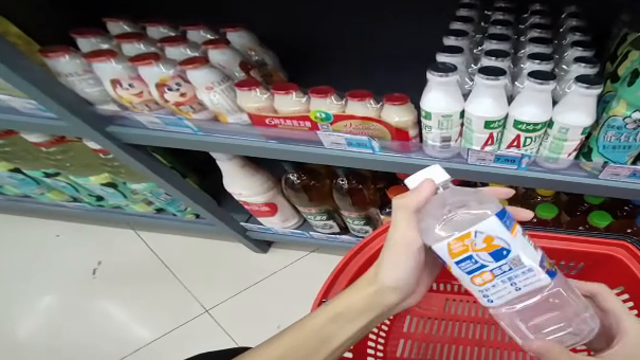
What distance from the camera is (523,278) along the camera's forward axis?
18.0 cm

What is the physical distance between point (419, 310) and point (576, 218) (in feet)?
1.40

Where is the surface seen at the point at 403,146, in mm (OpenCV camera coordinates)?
(104, -61, 451)

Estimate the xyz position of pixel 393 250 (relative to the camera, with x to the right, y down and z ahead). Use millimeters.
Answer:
(43, 59, 216)

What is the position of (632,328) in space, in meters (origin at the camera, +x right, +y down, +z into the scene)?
(0.211, 0.137, 0.163)

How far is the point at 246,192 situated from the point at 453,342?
57.4 cm

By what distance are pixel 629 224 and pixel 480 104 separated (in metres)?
0.45

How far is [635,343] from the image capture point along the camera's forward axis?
15.4 cm

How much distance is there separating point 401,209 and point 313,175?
0.46 meters

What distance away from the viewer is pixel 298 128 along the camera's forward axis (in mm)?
491

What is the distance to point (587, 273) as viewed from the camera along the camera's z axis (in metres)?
0.42

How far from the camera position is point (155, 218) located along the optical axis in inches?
39.89

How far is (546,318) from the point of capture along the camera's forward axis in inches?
6.95

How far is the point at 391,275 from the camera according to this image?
0.22 meters

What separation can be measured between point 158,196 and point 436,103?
2.260 feet

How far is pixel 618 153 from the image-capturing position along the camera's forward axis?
308 millimetres

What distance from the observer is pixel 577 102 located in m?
0.30
